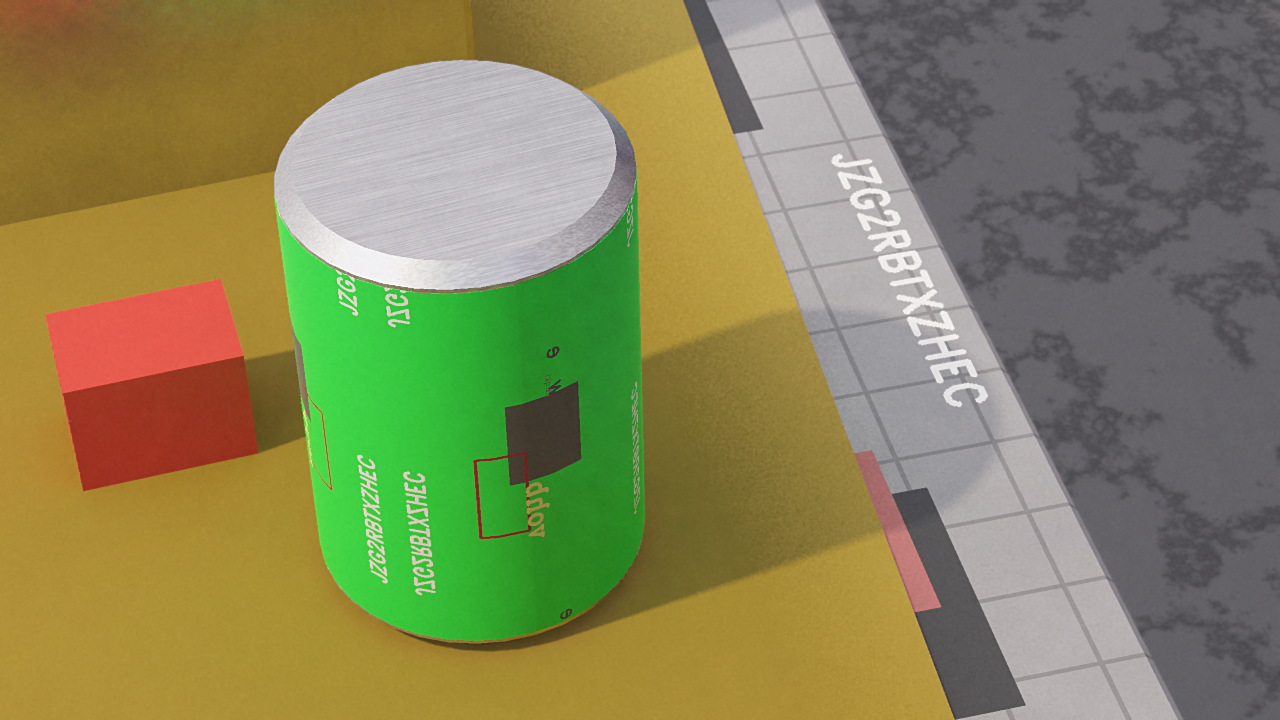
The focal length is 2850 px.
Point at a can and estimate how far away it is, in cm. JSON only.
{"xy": [468, 346], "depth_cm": 56.5}
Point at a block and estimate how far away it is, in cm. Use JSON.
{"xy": [153, 384], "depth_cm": 65.1}
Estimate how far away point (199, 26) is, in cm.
71.8
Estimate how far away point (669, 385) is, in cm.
68.9
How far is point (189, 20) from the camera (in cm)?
71.6
